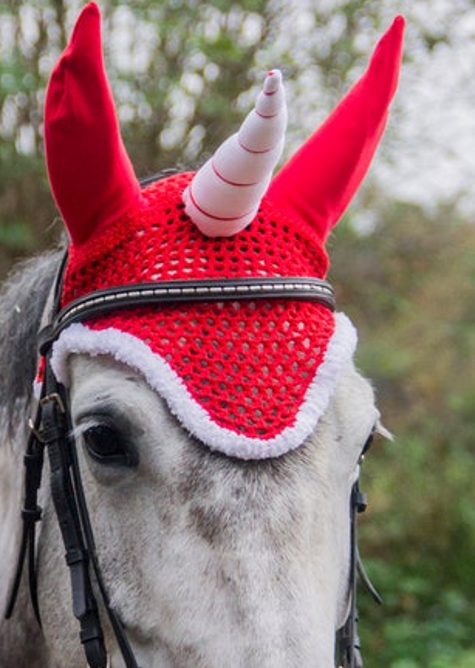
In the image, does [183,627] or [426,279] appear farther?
[426,279]

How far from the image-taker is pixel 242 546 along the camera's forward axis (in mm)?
1492

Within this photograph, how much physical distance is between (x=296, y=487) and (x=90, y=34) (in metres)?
0.72

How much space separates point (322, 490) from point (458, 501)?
7309mm

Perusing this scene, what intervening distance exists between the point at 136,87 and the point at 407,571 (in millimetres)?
4144

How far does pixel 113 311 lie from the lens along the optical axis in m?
1.76

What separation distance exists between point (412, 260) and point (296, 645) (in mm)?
7745

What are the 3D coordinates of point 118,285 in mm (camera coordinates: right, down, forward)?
(-182, -74, 1769)

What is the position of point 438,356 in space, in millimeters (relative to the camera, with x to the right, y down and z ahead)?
(1918, 217, 11004)

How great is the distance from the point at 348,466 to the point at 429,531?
7083 mm

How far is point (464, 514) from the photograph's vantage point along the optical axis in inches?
335

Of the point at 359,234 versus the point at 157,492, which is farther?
the point at 359,234

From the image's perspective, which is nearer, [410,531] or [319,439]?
[319,439]

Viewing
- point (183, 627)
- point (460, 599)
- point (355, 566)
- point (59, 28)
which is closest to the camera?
point (183, 627)

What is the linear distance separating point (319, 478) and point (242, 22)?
5632mm

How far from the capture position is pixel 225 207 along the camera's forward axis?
175 centimetres

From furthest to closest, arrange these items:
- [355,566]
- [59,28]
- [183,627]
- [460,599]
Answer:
1. [460,599]
2. [59,28]
3. [355,566]
4. [183,627]

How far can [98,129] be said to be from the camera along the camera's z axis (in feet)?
5.74

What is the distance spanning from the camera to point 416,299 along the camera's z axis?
9.80m

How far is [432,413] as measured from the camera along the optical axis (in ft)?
34.8

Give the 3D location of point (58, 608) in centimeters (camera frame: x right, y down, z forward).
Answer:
(-28, 43, 178)

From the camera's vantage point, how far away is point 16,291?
2178 millimetres

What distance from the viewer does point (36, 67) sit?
6.46 metres
